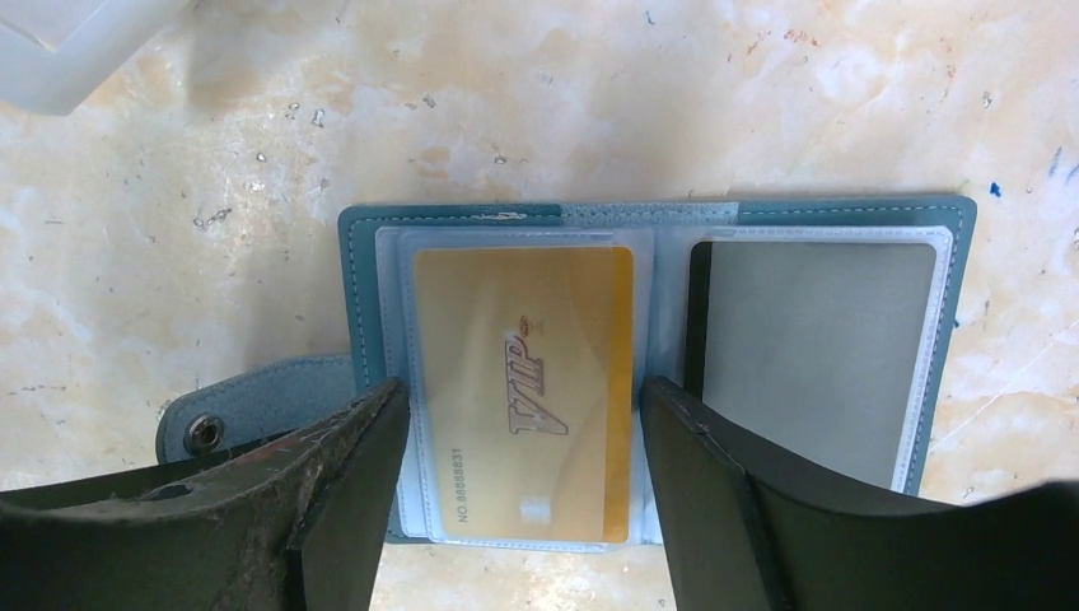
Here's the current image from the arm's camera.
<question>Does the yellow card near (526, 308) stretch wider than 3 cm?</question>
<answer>yes</answer>
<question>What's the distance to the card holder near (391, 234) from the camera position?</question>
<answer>14.0 cm</answer>
